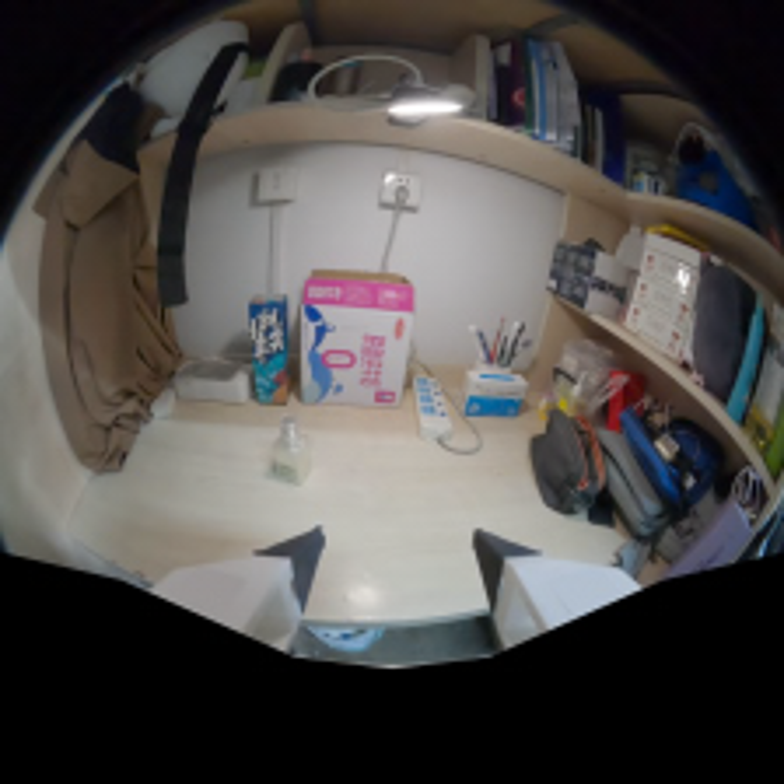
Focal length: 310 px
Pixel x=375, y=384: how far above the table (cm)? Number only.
6.3

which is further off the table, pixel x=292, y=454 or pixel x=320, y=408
pixel x=292, y=454

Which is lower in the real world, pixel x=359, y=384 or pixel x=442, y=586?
pixel x=442, y=586

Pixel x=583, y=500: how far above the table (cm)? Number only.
4.6

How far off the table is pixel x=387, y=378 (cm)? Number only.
7.9

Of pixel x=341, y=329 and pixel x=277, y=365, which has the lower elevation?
pixel x=277, y=365

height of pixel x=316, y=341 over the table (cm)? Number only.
15.4

